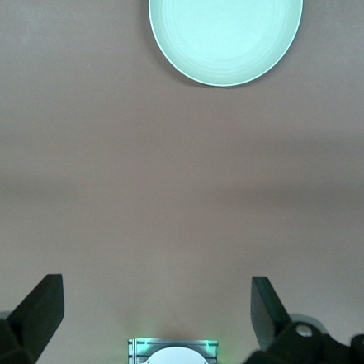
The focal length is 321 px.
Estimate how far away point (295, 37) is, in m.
0.50
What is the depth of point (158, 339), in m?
0.70
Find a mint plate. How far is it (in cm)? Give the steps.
Position in the image: (225, 21)
Endpoints: (151, 27), (298, 27)
Apparent size = 298 - 151 = 147 px
True size: about 22.3 cm
Depth = focal length * true size / apparent size = 321 * 22.3 / 147 = 48.7 cm
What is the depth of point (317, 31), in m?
0.50
